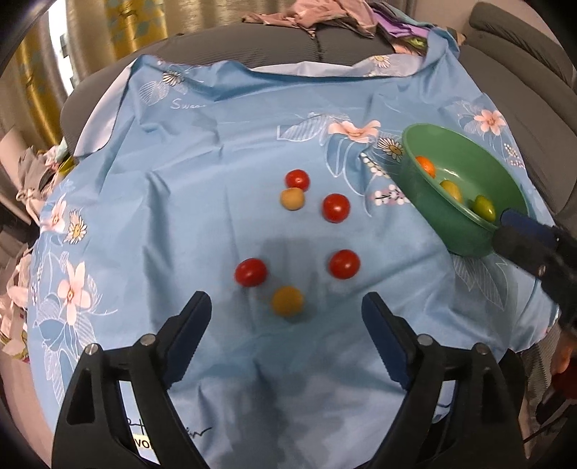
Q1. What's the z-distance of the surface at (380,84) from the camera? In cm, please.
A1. Its depth is about 46.0 cm.

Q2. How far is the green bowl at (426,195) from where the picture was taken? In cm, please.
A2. The green bowl at (426,195) sits about 18.7 cm away.

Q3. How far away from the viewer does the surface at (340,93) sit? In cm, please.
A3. Approximately 44.2 cm.

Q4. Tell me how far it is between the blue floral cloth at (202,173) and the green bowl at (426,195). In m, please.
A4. Estimated: 0.276 m.

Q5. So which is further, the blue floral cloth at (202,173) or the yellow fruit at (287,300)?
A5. It would be the blue floral cloth.

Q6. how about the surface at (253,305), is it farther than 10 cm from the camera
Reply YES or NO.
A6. YES

